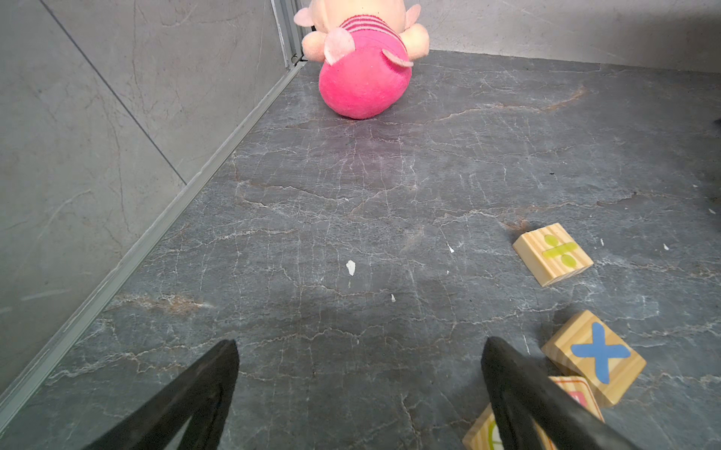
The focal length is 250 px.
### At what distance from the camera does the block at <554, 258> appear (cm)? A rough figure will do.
16 cm

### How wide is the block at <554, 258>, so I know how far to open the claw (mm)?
33 mm

